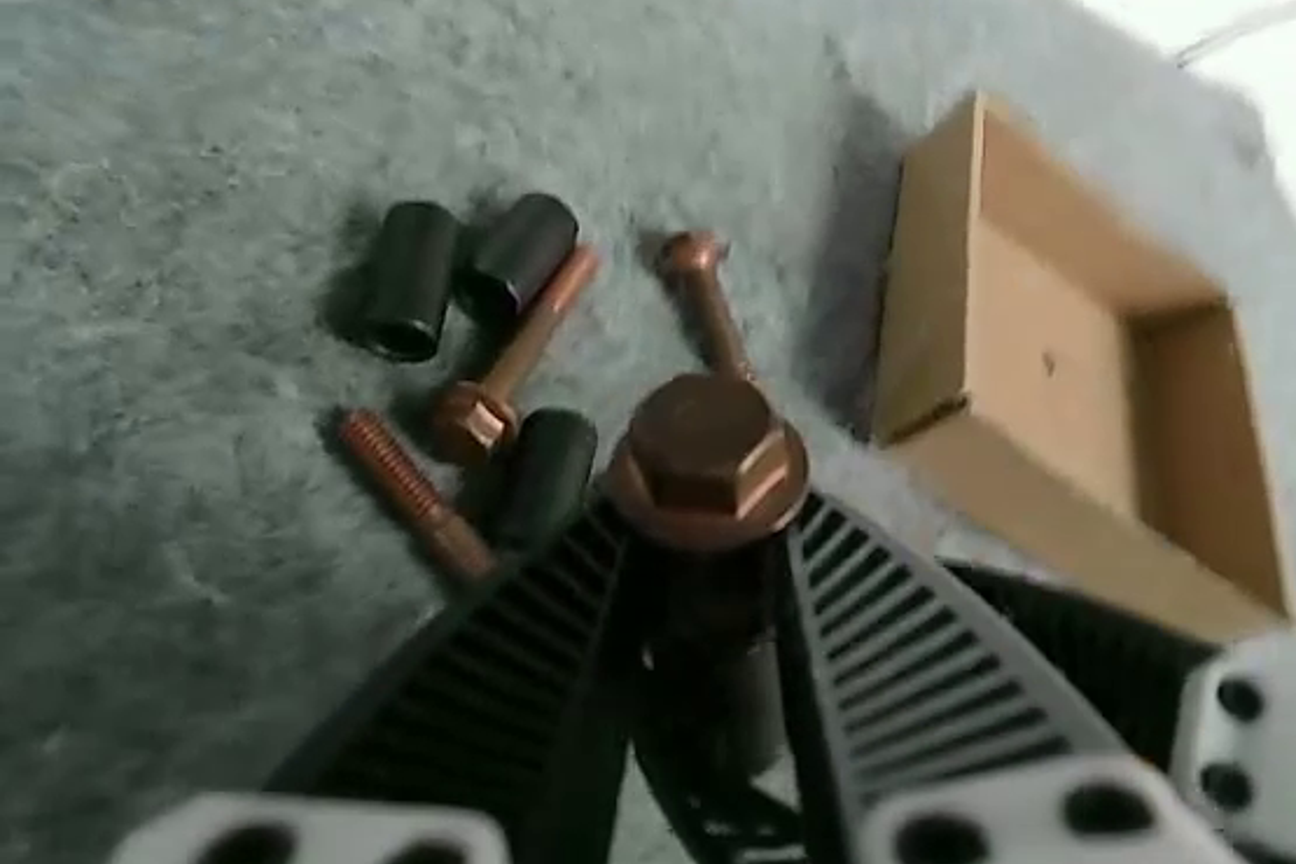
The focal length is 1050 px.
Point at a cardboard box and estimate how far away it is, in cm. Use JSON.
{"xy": [1065, 388], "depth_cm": 38.7}
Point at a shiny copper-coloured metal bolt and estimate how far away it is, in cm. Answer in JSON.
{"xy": [475, 414], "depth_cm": 21.5}
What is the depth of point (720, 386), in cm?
11.9
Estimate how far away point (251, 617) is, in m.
0.182
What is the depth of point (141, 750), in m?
0.164
